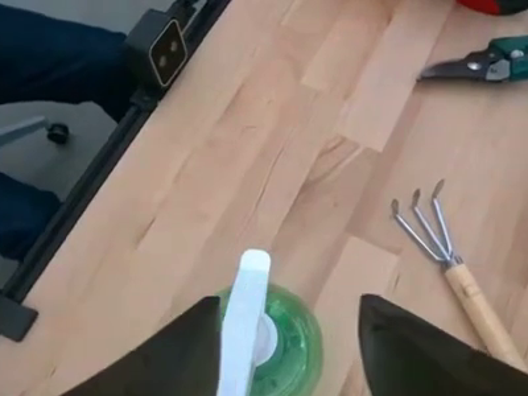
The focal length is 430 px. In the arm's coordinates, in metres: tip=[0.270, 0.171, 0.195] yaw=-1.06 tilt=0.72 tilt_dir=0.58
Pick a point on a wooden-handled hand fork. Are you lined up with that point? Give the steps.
Wooden-handled hand fork: pixel (489, 328)
Spot straight below the gripper: (285, 361)
Gap right in the image ≈ 0.141 m
Gap up in the image ≈ 0.027 m
Image right, in the arm's axes = (cos(yaw), sin(yaw)) = (cos(-1.06), sin(-1.06)) = (0.489, -0.872)
Image up, in the arm's axes = (-sin(yaw), cos(yaw)) = (0.872, 0.489)
Move = gap right · image right + gap up · image up = 0.141 · (0.489, -0.872) + 0.027 · (0.872, 0.489) = (0.092, -0.110) m
Goal = tip + move = (0.270, 0.171) + (0.092, -0.110) = (0.362, 0.061) m
Distance to move = √(0.092² + (-0.110)²) = 0.143 m
Lined up (within 0.02 m)? 0.143 ≥ 0.02, so no
